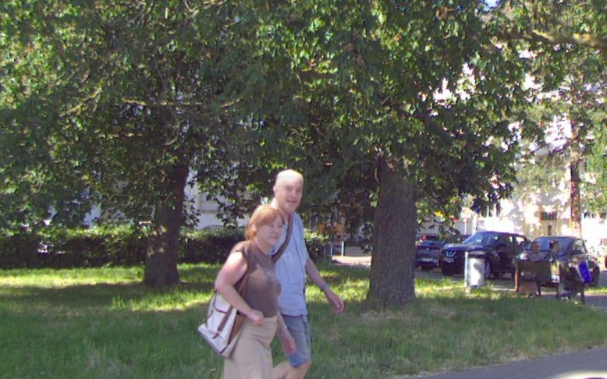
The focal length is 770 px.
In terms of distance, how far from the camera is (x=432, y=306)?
40.2 feet

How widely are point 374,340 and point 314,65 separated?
329 centimetres

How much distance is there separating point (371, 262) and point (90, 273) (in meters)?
10.3

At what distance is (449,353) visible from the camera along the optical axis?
8275mm

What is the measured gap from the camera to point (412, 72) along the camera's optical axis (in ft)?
37.3

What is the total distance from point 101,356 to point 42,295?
25.3ft

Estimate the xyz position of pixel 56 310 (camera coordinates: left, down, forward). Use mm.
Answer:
(3618, 1722, 11327)

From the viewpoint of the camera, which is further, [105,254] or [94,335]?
[105,254]

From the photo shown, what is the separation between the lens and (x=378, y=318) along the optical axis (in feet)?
36.1

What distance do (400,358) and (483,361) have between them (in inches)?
37.6

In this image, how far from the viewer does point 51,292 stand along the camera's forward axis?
14.6 m

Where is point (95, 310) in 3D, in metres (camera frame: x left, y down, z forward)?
(3.18, 1.79, 11.83)

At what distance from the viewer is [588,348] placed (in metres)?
9.14

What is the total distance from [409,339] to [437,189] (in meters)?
10.2

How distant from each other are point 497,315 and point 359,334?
10.2 ft

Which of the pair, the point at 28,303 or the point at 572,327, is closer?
the point at 572,327

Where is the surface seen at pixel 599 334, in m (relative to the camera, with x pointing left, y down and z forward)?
(-3.84, 1.81, 9.91)

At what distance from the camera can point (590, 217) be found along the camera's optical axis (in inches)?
2061

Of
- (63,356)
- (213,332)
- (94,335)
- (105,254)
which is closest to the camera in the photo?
(213,332)

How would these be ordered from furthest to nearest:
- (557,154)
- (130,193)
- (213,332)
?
(557,154), (130,193), (213,332)

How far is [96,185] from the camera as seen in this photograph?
20211 millimetres

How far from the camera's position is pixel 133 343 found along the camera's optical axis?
307 inches
